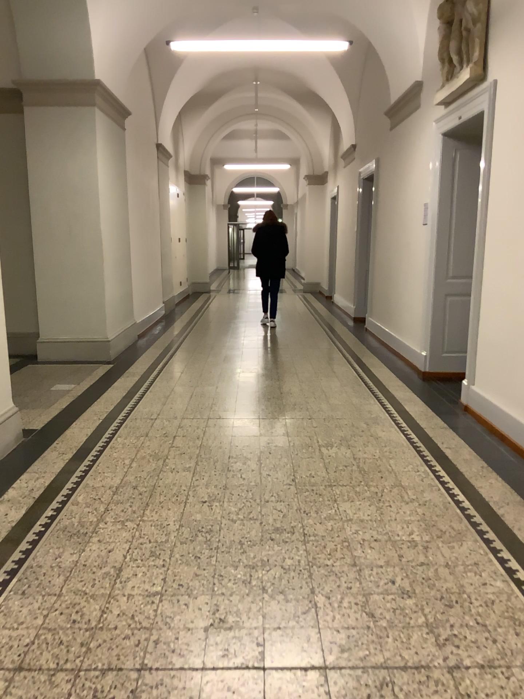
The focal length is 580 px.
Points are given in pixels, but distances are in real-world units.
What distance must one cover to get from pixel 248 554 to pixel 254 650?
60 cm

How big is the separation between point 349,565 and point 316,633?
46cm

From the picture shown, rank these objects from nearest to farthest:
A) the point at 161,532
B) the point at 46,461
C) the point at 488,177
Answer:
the point at 161,532 < the point at 46,461 < the point at 488,177

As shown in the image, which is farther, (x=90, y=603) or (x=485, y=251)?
(x=485, y=251)

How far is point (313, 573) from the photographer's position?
239 cm

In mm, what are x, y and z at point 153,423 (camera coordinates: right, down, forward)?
(-797, 601, 4258)

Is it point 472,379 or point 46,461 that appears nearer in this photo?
point 46,461

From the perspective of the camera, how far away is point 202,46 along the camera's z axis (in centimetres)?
483

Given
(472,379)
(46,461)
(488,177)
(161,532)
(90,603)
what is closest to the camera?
(90,603)

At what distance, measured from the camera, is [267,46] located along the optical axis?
477 centimetres

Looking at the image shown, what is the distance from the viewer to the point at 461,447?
3.81 metres

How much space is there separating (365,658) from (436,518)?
109 centimetres

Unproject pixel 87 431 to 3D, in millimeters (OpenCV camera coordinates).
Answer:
(-1231, 635, 4094)

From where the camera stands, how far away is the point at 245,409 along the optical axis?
459 centimetres

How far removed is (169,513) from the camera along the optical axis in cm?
292

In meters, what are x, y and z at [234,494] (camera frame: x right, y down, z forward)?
(-0.14, 0.83, 3.13)

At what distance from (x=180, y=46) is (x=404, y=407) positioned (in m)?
3.55

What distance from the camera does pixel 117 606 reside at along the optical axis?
2184 millimetres

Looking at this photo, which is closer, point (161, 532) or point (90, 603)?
point (90, 603)

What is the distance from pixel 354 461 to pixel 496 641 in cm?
164

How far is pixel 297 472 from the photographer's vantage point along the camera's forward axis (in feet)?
11.2

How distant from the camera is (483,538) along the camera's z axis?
8.79ft

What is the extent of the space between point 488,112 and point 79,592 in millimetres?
4108
